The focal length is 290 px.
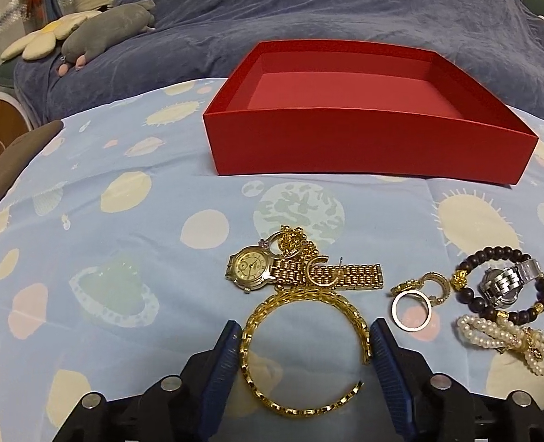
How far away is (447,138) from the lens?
159 mm

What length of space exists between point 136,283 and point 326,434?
0.122 metres

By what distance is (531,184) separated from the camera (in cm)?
18.1

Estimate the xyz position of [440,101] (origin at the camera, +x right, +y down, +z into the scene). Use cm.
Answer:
(19.5, -15.1, 28.3)

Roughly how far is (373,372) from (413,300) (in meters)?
0.042

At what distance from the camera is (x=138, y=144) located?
0.256 meters

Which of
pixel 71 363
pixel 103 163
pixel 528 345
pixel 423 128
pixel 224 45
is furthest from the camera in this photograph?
pixel 224 45

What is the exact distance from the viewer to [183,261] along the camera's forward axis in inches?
6.01

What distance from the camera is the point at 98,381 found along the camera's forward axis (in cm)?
10.7

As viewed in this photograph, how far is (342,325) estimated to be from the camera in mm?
120

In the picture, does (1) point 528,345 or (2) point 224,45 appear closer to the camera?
(1) point 528,345

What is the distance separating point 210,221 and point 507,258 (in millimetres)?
184

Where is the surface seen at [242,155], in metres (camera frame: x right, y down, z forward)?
(-0.020, -0.044, 0.191)

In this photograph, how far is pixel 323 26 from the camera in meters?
0.672

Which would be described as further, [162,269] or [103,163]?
[103,163]

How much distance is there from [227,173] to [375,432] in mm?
180

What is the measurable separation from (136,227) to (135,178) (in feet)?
0.197

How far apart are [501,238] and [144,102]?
0.411 metres

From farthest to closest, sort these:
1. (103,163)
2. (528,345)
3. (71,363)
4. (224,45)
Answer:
(224,45)
(103,163)
(71,363)
(528,345)

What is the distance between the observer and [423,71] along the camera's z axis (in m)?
0.324

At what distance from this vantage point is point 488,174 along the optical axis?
172 millimetres

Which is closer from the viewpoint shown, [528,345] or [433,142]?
[528,345]

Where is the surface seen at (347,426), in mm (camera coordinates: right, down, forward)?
(27, 79, 88)
